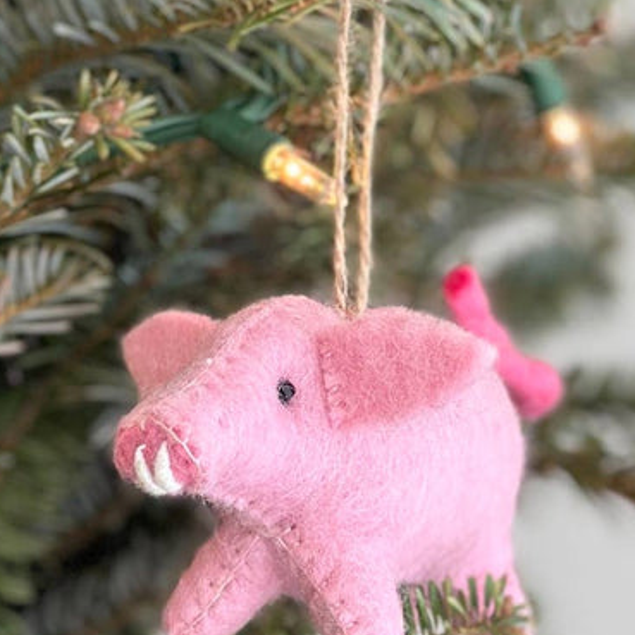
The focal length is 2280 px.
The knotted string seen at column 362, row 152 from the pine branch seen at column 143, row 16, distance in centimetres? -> About 6.0 cm
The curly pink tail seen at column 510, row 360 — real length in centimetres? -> About 3.9 cm
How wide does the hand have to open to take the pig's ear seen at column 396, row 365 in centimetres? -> About 2.2 cm
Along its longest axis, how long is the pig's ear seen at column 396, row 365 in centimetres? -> About 3.4 cm
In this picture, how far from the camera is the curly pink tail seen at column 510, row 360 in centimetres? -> About 51.7 cm
